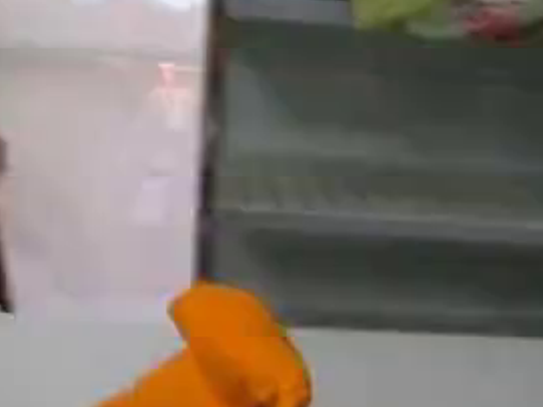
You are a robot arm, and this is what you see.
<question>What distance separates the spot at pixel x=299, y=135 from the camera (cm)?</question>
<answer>155.1 cm.</answer>
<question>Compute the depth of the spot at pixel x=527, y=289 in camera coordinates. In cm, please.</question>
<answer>168.0 cm.</answer>
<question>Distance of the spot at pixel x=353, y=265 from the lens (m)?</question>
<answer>1.622 m.</answer>
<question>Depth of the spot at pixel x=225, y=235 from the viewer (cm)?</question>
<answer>158.5 cm.</answer>
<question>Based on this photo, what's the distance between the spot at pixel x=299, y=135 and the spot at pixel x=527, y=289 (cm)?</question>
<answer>70.3 cm.</answer>
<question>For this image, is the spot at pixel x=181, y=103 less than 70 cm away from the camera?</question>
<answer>No.</answer>
